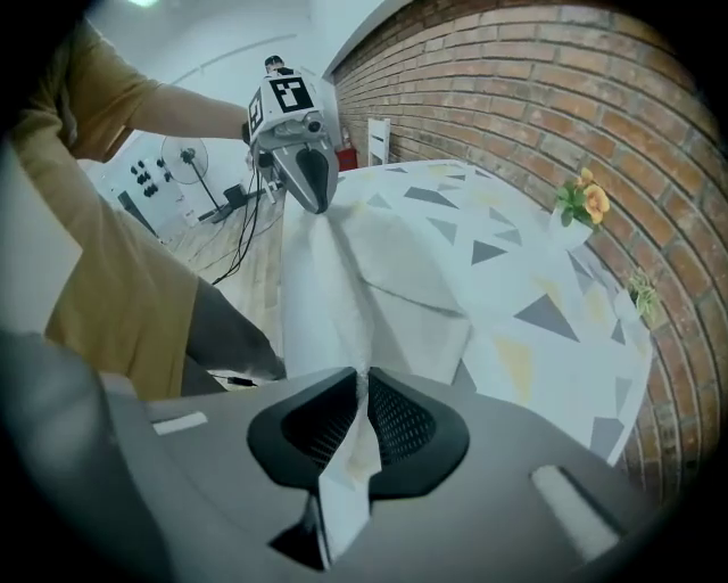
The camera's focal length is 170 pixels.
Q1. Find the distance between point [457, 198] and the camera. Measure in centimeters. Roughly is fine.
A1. 32

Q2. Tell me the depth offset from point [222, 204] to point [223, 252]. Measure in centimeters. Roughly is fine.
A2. -53

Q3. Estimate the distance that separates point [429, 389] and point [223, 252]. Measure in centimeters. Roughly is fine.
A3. 213

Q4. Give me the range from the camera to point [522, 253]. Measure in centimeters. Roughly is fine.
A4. 22

